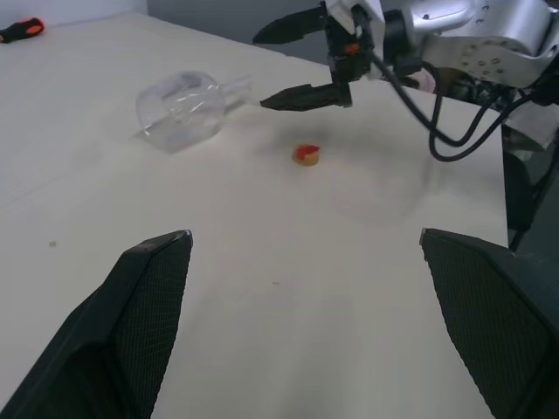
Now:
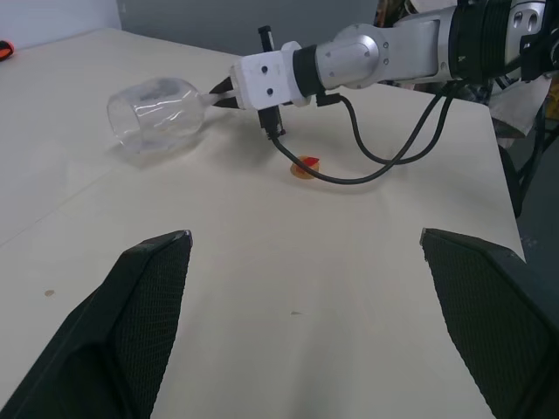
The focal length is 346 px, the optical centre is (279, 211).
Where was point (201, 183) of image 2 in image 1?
[216, 170]
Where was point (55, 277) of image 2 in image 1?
[74, 247]
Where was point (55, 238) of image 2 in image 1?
[75, 211]
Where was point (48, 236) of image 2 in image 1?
[69, 209]
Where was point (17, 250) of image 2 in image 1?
[39, 219]
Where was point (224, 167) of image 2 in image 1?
[240, 156]
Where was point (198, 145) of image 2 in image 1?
[216, 133]
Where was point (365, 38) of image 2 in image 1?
moved
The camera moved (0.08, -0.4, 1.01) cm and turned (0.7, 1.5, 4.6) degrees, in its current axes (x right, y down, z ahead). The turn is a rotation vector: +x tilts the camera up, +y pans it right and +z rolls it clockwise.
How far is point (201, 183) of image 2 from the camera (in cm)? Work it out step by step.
In image 1: (216, 170)
Lens distortion: small
With the camera's turn undone = (216, 170) rotated by (-0.7, -1.5, -4.6) degrees = (204, 180)
Shift in x = 204 − 201 = 3 px, too small to triangulate
Estimated depth ≈ 33.3 cm
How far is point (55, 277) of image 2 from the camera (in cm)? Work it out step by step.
In image 1: (74, 247)
Lens distortion: small
With the camera's turn undone = (74, 247) rotated by (-0.7, -1.5, -4.6) degrees = (65, 269)
Shift in x = 65 − 55 = 10 px
Pixels from centre = 65 − 279 = -214 px
Depth = (focal length × move right − pixels from centre × move ahead) ÷ shift = (346 × 0.08 − (-214) × 1.01) ÷ 10 = (27.68 − (-216.14)) ÷ 10 = 243.82 ÷ 10 = 24.4 cm
